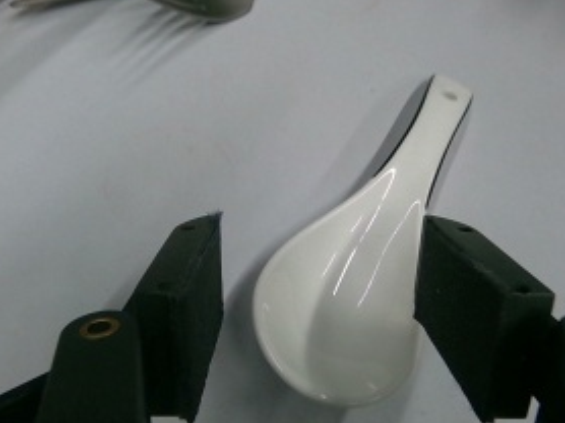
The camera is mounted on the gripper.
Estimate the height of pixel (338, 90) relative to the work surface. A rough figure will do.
Measured up from the work surface, pixel (338, 90) is at 0 mm.
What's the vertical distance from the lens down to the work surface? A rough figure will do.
The camera is 121 mm above the work surface.
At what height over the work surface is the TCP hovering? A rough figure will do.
The fingertips are 19 mm off the work surface.
